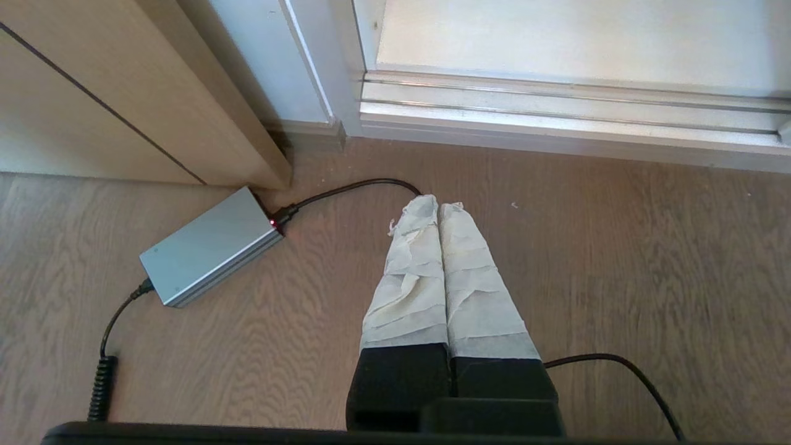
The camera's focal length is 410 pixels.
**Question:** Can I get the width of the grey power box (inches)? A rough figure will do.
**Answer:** 4 inches

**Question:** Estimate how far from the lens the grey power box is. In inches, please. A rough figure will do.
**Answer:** 26 inches

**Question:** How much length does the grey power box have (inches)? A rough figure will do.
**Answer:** 8 inches

